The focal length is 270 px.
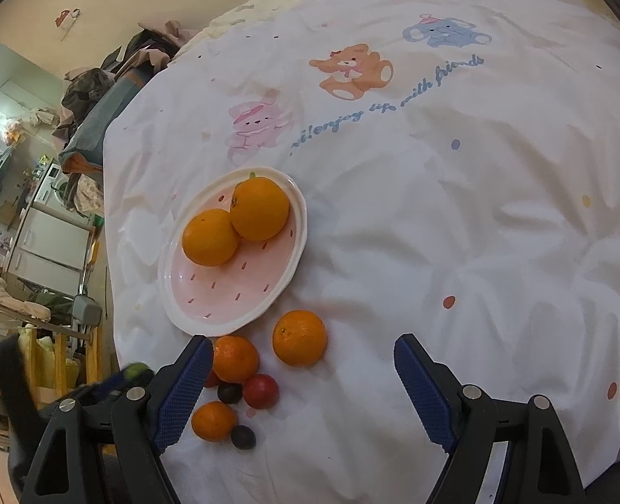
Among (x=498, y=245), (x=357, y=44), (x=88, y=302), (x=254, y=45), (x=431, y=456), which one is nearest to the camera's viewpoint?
(x=431, y=456)

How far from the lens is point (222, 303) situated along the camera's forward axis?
0.27 m

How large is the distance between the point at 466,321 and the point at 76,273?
9.142 feet

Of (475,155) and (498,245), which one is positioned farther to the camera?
(475,155)

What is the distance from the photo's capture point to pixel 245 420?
0.20m

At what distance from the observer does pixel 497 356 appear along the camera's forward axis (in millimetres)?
130

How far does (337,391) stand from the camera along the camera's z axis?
0.579 feet

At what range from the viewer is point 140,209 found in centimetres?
40.3

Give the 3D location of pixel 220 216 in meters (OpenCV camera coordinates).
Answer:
(-0.091, -0.036, 0.264)

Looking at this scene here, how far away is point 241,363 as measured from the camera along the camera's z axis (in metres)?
0.20

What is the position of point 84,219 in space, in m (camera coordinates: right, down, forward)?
(-2.253, -0.364, 1.988)

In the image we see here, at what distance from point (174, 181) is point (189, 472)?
408 millimetres

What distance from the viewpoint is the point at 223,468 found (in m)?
0.18

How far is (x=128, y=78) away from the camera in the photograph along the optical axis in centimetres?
59.9

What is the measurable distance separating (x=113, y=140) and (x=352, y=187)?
552 millimetres

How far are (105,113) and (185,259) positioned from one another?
0.55 meters

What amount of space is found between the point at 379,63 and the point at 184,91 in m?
0.48

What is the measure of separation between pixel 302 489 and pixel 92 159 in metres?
0.67

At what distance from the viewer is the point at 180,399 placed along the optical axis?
7.5 cm

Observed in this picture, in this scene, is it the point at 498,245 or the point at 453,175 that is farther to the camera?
the point at 453,175

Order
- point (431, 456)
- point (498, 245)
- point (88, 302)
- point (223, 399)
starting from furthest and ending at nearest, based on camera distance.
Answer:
point (88, 302), point (223, 399), point (498, 245), point (431, 456)

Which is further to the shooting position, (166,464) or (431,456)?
(166,464)

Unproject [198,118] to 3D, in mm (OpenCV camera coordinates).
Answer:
(-208, -255, 435)
